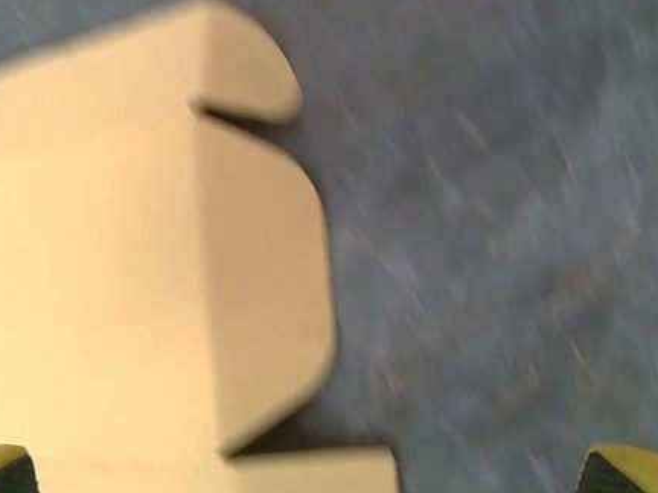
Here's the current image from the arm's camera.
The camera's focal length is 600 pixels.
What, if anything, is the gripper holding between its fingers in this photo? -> The gripper does not appear to be holding anything.
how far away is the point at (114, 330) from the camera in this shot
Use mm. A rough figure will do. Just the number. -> 179
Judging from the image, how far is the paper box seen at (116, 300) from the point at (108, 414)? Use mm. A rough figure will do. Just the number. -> 35
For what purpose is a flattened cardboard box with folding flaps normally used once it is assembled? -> Packing, storing or shipping items
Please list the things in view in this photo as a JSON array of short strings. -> ["tan cardboard piece with flaps", "dark grey mottled surface", "yellow and black gripper fingertips"]
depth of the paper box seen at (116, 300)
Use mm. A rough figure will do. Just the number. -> 180
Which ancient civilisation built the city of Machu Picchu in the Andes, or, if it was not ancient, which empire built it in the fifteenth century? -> Machu Picchu was built by the Inca Empire in the fifteenth century.
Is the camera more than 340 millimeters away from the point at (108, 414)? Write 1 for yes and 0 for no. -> 0
